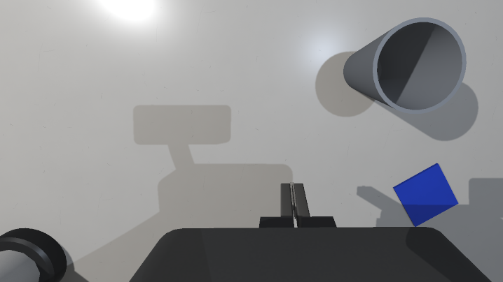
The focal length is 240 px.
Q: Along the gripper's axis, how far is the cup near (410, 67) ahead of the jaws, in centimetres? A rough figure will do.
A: 6 cm
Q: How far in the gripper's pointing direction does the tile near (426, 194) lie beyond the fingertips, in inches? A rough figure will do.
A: 4 in
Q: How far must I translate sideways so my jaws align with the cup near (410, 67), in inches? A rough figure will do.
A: Right by 4 in
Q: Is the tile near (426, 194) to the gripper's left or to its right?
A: Right
